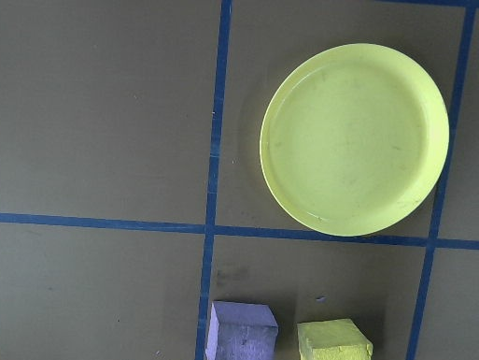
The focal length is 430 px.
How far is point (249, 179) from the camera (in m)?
0.445
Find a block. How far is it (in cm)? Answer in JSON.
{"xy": [243, 329], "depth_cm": 41.9}
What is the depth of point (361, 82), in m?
0.421
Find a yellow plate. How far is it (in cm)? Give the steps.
Position in the image: (353, 144)
Edge pixels: (284, 209), (423, 70)
Apparent size = √((423 - 284)² + (209 - 70)²) = 197 px
Actual size ≈ 18.1 cm
Distance = focal length · actual size / apparent size = 430 · 18.1 / 197 = 39.5 cm
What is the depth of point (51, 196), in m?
0.450
